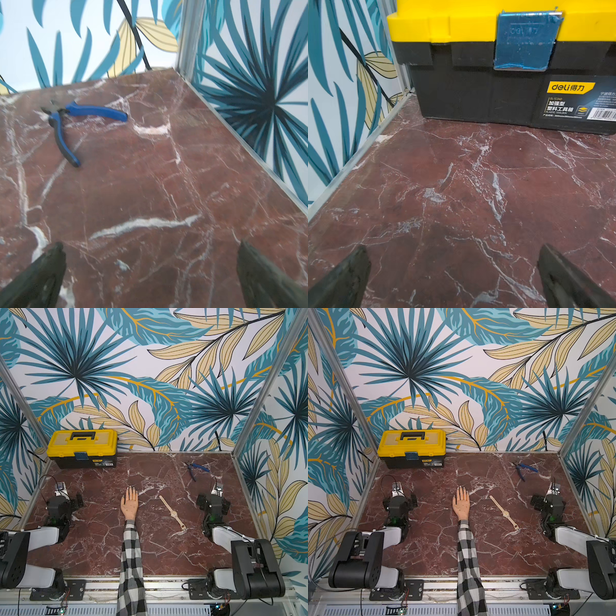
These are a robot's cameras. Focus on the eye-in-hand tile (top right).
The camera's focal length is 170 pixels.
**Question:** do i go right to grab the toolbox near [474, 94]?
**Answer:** yep

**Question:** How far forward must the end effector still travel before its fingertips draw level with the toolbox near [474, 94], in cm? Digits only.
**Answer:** 22.0

